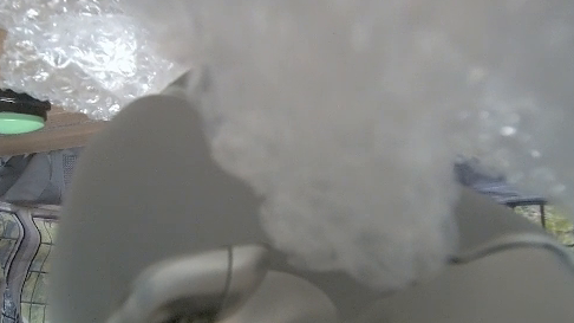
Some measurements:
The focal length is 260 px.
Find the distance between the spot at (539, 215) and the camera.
632 millimeters
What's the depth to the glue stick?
I can't see the glue stick here.
